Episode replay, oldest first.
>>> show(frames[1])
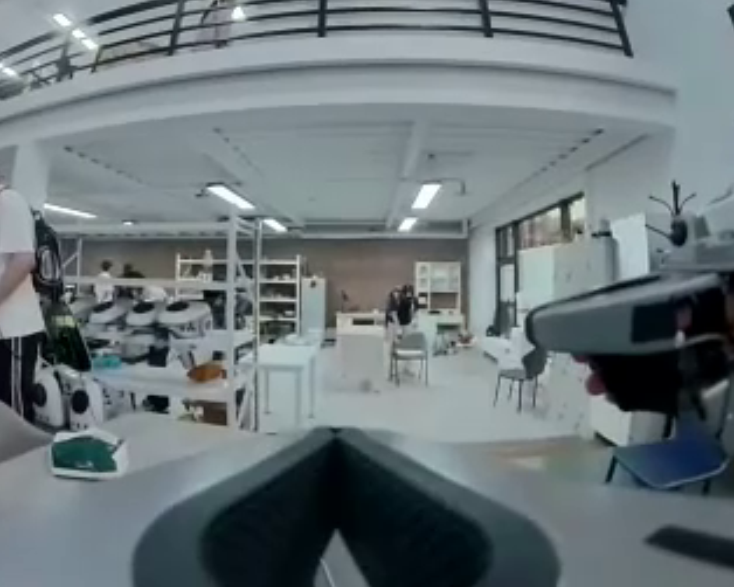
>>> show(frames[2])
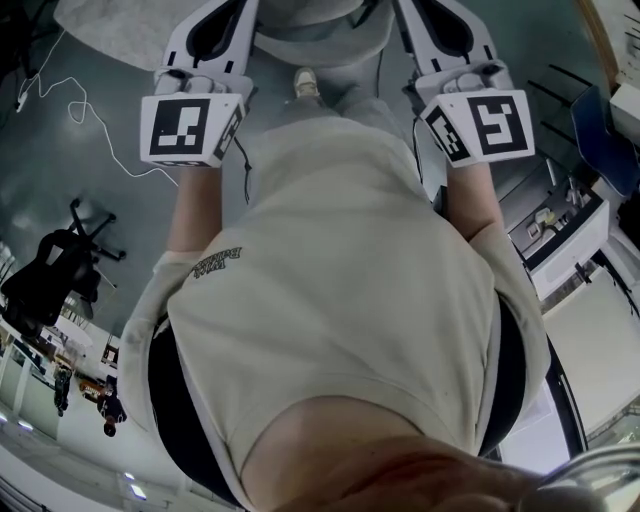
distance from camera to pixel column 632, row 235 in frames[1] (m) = 2.42
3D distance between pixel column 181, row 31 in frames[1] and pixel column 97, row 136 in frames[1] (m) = 1.16
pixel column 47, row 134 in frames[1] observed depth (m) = 2.11
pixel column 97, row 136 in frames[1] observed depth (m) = 2.28
